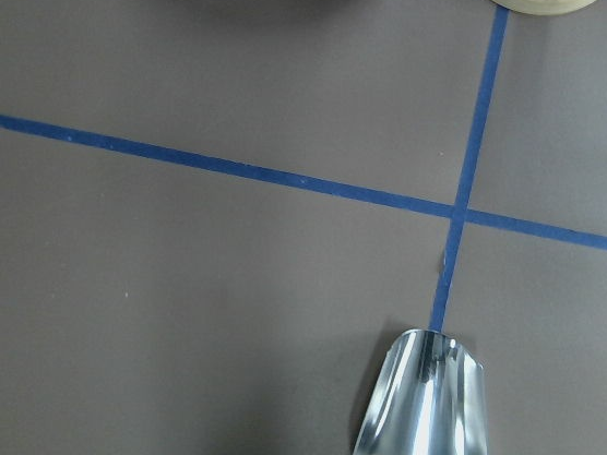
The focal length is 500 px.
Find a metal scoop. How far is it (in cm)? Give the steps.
Location: (426, 410)
Endpoints: (373, 392), (483, 392)
Size in the image = 483 - 373 = 110 px
Actual size ≈ 8.0 cm
Distance from the camera = focal length * actual size / size in the image = 500 * 8.0 / 110 = 36.4 cm
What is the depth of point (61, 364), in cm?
36.1
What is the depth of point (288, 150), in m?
0.371
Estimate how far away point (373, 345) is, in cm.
37.4
